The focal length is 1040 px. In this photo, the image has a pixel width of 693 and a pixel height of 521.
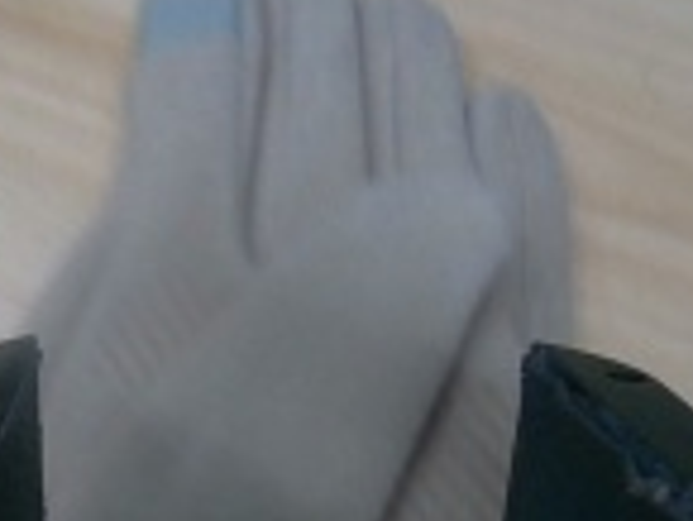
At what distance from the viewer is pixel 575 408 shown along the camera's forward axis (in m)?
0.09

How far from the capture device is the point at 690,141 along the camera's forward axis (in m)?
0.20

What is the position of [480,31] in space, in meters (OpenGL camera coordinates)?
(0.024, 0.043, -0.210)

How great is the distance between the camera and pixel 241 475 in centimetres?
12.4

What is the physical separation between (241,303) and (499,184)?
5.1 centimetres

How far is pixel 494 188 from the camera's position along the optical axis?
17.6 centimetres

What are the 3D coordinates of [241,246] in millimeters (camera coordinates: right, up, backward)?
(-17, 2, -163)

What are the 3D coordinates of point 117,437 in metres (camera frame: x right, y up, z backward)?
(-0.031, -0.024, -0.135)

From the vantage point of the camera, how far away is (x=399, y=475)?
0.13 m

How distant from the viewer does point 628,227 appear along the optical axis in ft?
0.60

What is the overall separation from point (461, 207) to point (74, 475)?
6.9 cm

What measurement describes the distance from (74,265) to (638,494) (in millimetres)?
112

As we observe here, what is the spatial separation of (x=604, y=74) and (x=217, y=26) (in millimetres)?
71

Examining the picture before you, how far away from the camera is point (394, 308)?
0.473 ft

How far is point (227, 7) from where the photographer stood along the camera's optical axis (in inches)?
7.52

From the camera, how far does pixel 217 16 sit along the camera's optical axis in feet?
0.62

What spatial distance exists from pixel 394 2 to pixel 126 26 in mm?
52
